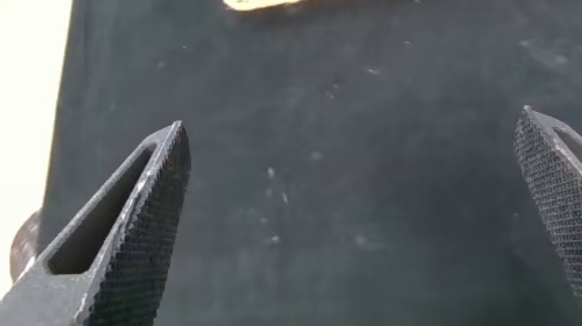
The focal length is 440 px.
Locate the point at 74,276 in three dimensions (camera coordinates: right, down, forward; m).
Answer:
(-0.036, 0.019, 0.078)

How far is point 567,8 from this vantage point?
382 mm

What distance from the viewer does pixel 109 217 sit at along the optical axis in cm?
9.2

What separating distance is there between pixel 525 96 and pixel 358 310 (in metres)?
0.22

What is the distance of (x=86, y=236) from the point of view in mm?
86

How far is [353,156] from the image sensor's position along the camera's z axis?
1.219ft

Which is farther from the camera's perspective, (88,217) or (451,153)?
(451,153)

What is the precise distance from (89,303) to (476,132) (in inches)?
13.43

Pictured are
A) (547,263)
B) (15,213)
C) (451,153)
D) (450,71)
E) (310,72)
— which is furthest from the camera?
(15,213)

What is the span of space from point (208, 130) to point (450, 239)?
22.9 cm

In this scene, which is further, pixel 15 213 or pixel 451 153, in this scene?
pixel 15 213

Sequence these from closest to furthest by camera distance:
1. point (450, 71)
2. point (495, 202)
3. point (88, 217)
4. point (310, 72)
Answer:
point (88, 217) → point (495, 202) → point (450, 71) → point (310, 72)

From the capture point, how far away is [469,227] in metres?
0.32

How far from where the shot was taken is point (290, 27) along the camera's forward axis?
43.8cm

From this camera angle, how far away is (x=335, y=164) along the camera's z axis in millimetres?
372

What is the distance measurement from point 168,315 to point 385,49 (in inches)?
11.62

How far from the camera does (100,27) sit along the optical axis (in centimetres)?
48.6

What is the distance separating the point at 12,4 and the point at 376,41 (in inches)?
63.59

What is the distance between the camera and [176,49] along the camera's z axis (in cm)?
45.4

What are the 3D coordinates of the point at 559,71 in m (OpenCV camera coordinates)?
(0.231, -0.078, 0.361)

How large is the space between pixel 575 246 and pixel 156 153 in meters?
0.10

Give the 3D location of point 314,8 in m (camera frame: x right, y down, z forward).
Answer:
(0.025, -0.157, 0.441)

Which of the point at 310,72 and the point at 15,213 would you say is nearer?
the point at 310,72
